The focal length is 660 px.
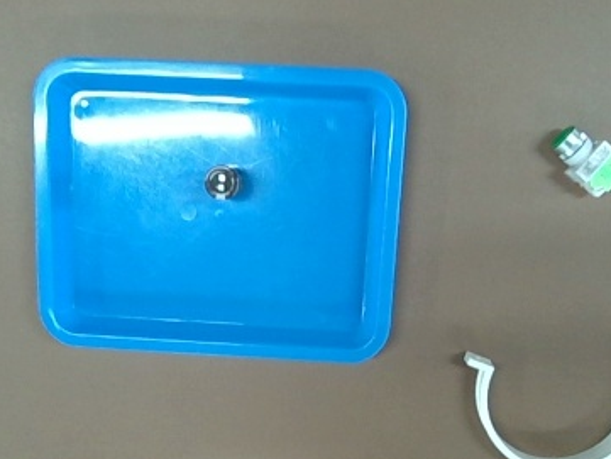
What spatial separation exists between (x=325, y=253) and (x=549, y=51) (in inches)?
10.62

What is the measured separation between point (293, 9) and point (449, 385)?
38.3 cm

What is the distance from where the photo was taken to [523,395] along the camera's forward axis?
637 millimetres

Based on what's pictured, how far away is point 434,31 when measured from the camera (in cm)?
60.9

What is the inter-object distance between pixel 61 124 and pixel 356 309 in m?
0.32

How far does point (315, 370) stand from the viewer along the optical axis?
64.0 cm

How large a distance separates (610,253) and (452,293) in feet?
0.50

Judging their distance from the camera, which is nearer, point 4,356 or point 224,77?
point 224,77

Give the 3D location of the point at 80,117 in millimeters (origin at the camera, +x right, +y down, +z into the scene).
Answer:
(-211, -103, 623)

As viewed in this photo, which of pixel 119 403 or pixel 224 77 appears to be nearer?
pixel 224 77

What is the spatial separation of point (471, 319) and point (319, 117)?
24.0 centimetres

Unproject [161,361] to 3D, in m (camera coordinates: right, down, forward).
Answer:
(-0.144, 0.132, 0.643)

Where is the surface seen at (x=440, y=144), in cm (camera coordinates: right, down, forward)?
(12.4, -7.7, 61.8)

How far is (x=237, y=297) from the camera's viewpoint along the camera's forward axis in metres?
0.63

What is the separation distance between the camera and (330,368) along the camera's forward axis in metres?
0.64

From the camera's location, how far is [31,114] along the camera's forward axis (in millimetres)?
626

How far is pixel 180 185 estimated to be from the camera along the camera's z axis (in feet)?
2.06

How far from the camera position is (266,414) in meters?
0.65

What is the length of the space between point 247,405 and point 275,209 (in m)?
0.20

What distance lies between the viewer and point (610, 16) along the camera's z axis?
1.981 ft
